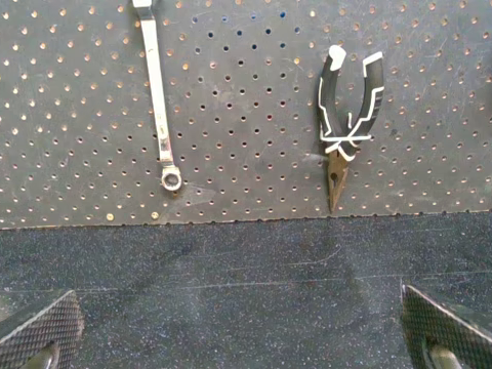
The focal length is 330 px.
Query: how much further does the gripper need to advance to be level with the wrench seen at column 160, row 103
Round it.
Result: 0.24m
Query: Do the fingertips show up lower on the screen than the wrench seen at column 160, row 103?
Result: Yes
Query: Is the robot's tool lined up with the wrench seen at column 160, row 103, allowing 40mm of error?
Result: No
